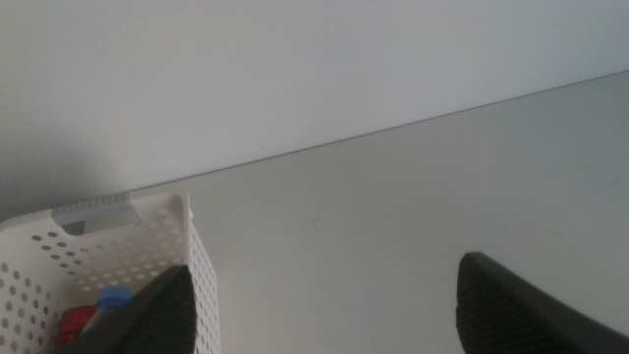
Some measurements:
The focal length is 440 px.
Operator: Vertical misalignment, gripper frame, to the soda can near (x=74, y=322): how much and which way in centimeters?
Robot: Down: 21.4 cm
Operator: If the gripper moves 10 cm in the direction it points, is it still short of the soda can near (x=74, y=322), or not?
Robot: Yes
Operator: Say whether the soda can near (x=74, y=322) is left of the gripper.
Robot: Yes
